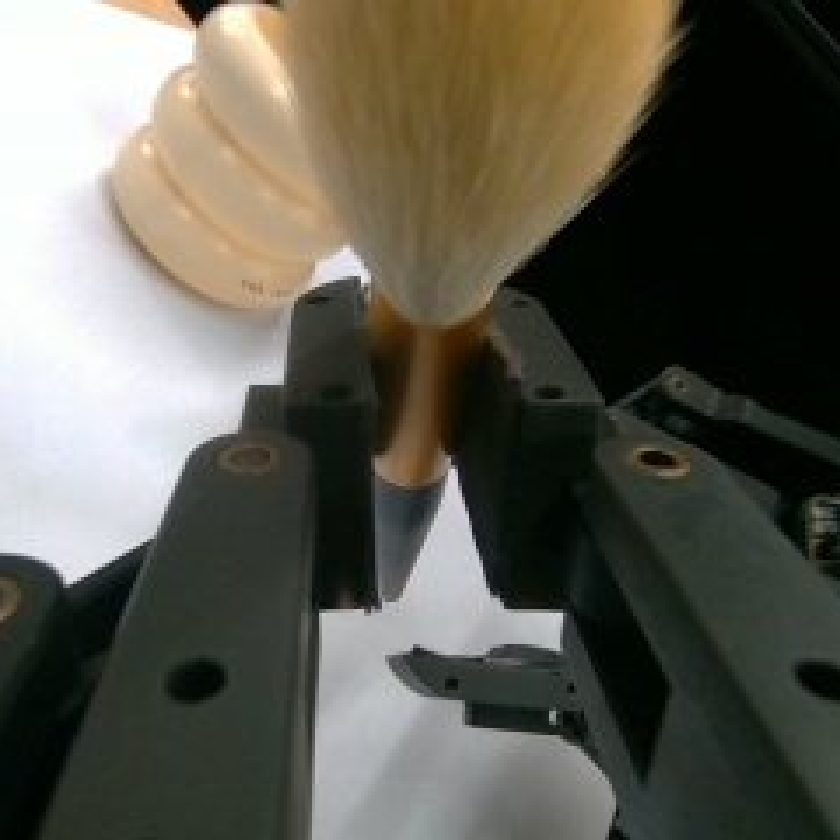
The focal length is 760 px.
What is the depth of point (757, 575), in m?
0.060
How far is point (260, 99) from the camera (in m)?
0.278
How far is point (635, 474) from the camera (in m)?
0.075
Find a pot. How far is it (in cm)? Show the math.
Position in the image: (222, 194)
Opposite edges: (184, 67), (255, 308)
Span in the image = √((255 − 184)² + (308 − 67)²) = 251 px
Actual span ≈ 10.1 cm
Distance from the camera = focal length × actual span / span in the image = 760 × 10.1 / 251 = 30.6 cm
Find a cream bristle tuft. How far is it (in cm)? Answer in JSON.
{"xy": [467, 141], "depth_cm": 6.9}
